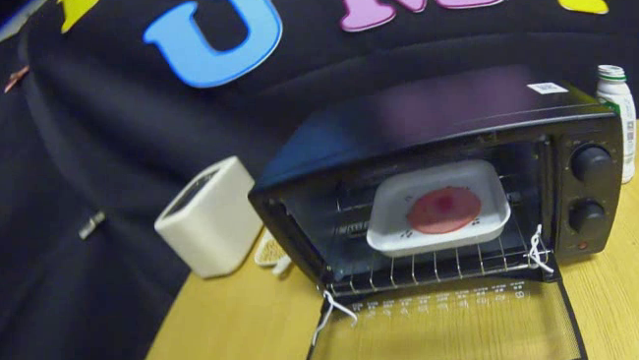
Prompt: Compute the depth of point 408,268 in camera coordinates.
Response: 30.5cm

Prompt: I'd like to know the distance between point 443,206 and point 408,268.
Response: 8.7cm

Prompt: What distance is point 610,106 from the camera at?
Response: 28.2cm

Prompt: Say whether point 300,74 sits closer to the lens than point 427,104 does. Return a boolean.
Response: false

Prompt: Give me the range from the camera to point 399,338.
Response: 28.6cm

